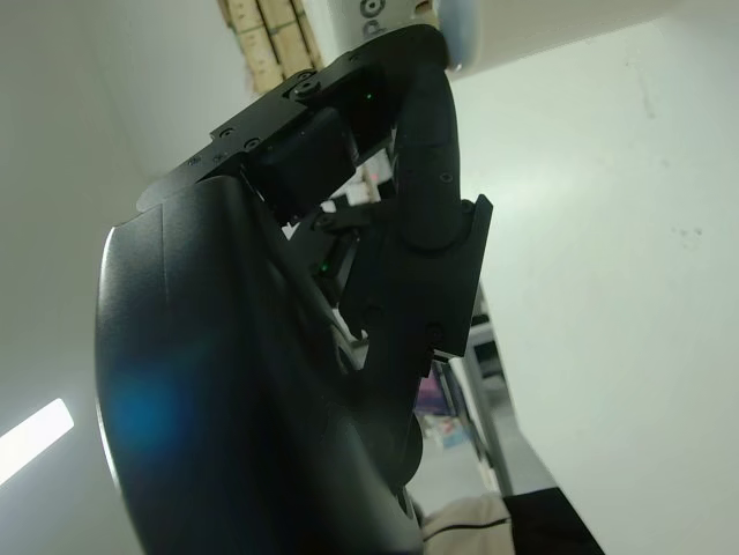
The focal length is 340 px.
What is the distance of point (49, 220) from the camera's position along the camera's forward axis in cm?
204.3

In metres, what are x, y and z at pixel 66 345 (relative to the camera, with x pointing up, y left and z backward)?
(-0.443, 1.716, -1.979)

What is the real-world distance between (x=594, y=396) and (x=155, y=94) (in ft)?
10.169

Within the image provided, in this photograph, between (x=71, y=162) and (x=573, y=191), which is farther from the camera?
(x=71, y=162)

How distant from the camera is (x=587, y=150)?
286 millimetres

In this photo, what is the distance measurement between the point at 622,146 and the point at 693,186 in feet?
0.195

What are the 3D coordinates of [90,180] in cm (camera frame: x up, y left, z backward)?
(58.4, 179.4, -226.2)

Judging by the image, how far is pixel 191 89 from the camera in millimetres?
2489

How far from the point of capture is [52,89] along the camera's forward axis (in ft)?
7.119

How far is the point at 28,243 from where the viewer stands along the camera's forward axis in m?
1.943

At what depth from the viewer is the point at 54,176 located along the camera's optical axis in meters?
2.107

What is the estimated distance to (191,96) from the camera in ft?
8.214

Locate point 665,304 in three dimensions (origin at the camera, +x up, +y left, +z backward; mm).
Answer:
(-26, -226, -251)

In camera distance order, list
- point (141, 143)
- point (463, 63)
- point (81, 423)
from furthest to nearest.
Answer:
point (141, 143) → point (81, 423) → point (463, 63)

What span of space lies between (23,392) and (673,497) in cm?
260.9

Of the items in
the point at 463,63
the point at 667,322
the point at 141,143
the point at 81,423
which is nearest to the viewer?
the point at 463,63

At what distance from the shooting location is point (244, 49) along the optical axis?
2402 mm

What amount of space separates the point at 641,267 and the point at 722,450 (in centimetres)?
13.7

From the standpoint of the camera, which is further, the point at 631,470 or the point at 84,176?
the point at 84,176

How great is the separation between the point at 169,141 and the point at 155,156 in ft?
0.543

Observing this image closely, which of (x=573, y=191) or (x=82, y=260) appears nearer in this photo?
(x=573, y=191)

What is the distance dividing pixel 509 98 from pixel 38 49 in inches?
121.78

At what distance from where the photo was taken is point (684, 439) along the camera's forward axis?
0.265 meters
